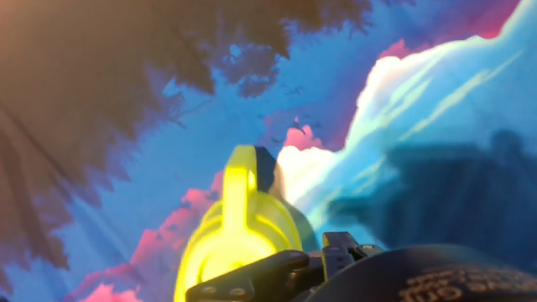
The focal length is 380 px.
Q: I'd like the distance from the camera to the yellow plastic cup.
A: Approx. 0.316 m.
